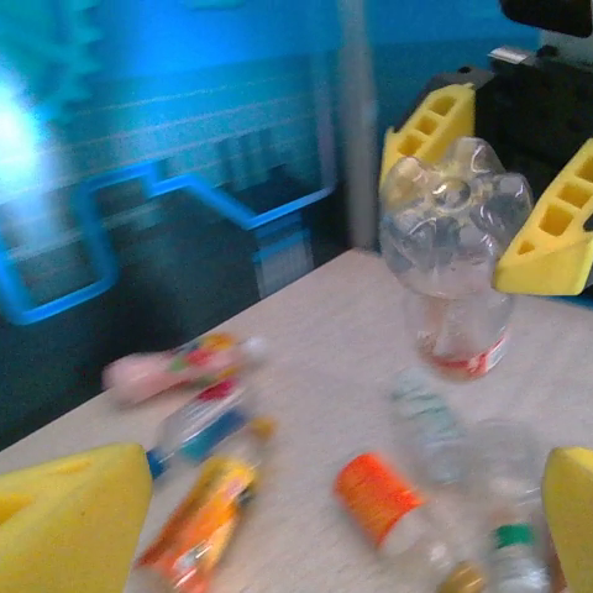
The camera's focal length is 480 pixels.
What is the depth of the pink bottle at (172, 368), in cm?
63.6
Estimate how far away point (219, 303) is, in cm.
82.5
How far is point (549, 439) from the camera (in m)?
0.550
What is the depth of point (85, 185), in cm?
61.2
